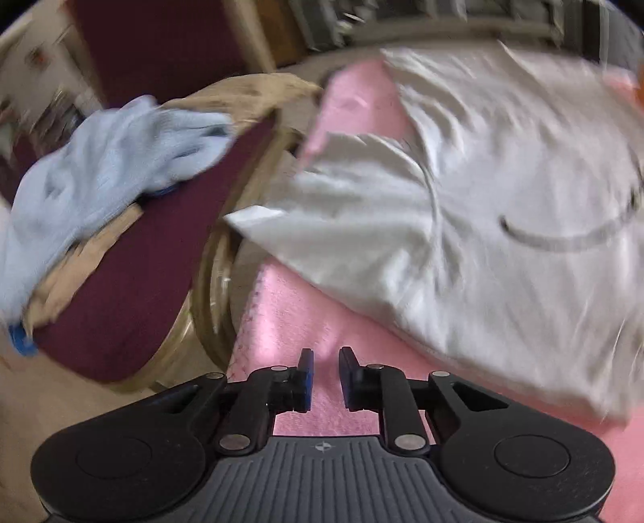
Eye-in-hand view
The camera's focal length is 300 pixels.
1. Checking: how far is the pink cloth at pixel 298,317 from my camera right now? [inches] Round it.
7in.
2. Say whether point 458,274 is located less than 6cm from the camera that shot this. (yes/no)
No.
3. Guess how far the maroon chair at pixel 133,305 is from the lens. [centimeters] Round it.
17cm.
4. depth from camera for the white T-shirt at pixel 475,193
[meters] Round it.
0.19m.
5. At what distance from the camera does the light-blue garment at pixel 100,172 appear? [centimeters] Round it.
17cm.
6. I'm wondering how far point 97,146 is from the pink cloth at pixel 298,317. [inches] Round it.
9in.
